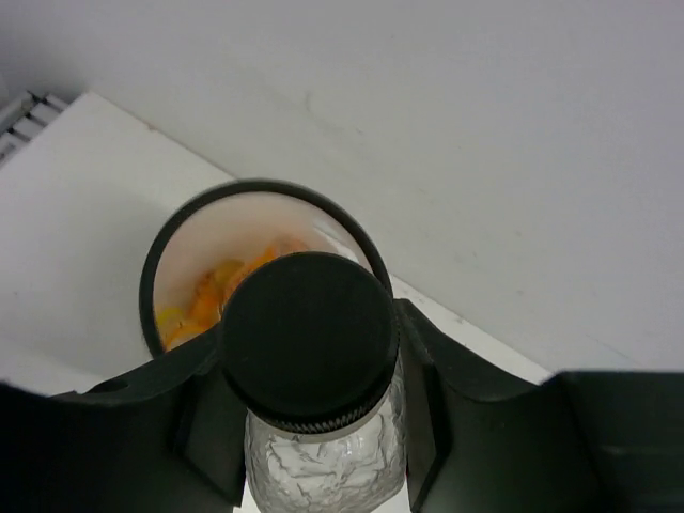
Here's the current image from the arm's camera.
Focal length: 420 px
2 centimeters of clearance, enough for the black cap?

No

